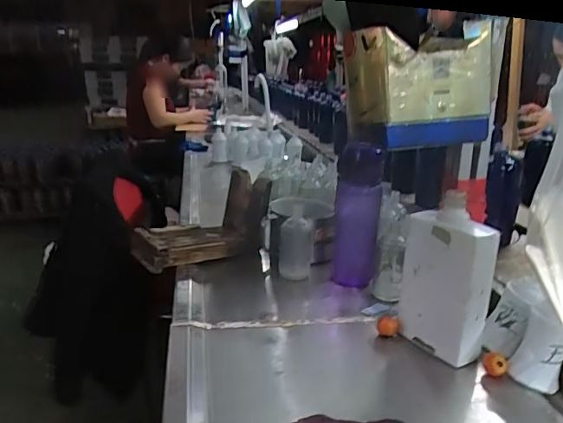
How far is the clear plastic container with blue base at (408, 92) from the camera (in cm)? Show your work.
Opposite edges: (346, 83), (491, 83)
True span ≈ 18.4 cm
Span in pixels = 491 - 346 = 145 px
Focal length ≈ 500 px
Distance from the camera = focal length * true span / span in pixels = 500 * 18.4 / 145 = 63.4 cm
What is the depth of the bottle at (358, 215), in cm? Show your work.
Opposite edges: (361, 142), (353, 287)
True span ≈ 23.9 cm
Span in pixels = sqrt((361 - 353)^2 + (287 - 142)^2) = 145 px
Distance from the camera = focal length * true span / span in pixels = 500 * 23.9 / 145 = 82.4 cm
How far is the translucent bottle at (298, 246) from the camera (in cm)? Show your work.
Opposite edges: (297, 212), (295, 280)
True span ≈ 11.7 cm
Span in pixels = sqrt((297 - 295)^2 + (280 - 212)^2) = 68 px
Distance from the camera = focal length * true span / span in pixels = 500 * 11.7 / 68 = 86.0 cm
